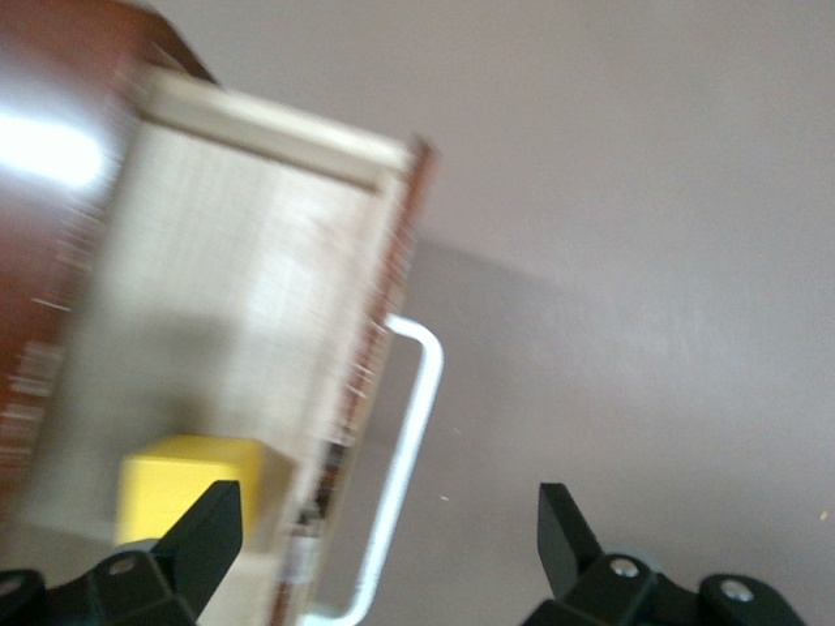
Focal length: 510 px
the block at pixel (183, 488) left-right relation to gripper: left
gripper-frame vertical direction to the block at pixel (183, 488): down
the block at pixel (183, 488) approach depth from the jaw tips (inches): 3
